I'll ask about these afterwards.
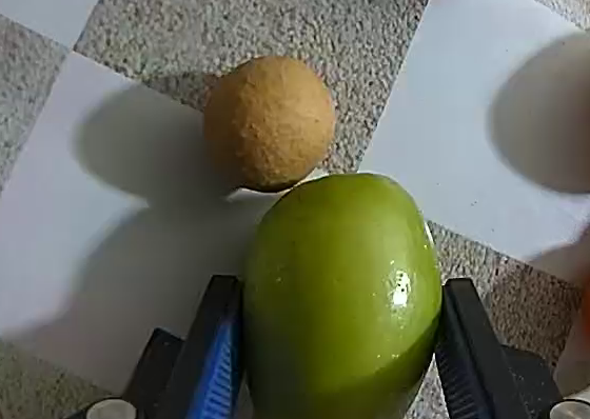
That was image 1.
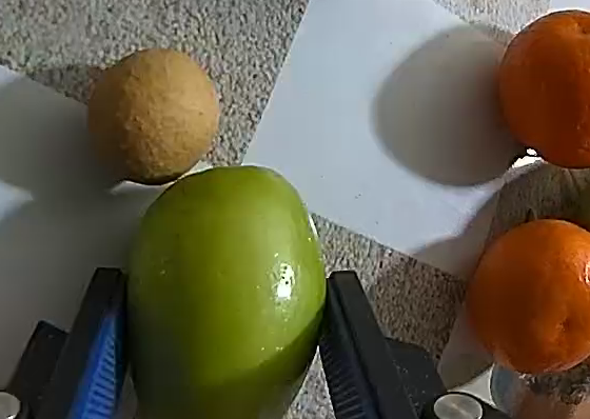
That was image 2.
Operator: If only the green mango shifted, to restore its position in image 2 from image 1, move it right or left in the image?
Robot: left
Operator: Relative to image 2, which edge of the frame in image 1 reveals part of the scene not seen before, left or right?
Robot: left
